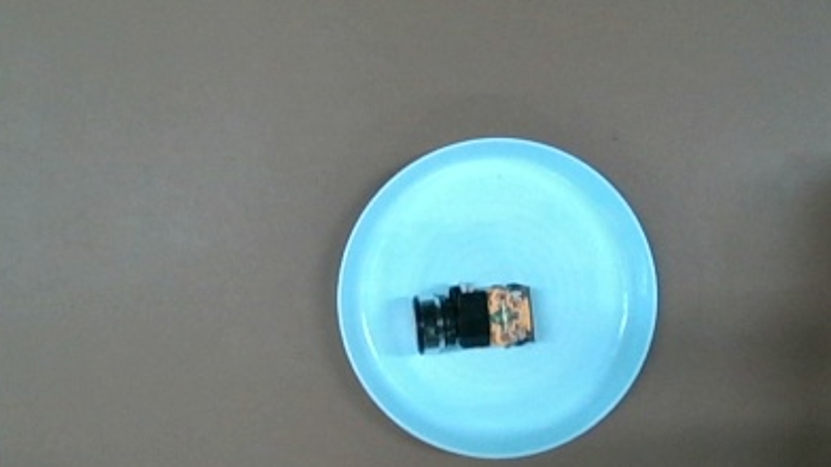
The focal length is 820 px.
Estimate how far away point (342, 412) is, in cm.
49.7
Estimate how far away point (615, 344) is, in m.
0.492
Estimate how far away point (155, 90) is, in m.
0.486
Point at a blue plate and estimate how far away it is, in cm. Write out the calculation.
Location: (484, 211)
Endpoints: (338, 298), (656, 298)
Size in pixels = 656 - 338 = 318 px
Real size: about 18.7 cm
Depth = focal length * real size / size in pixels = 820 * 18.7 / 318 = 48.2 cm
